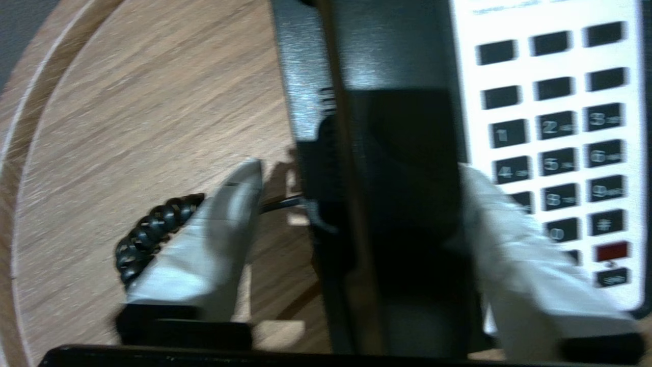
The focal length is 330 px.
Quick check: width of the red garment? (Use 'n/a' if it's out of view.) n/a
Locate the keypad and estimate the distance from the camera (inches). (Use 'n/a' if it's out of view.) (555,133), 5.5 inches
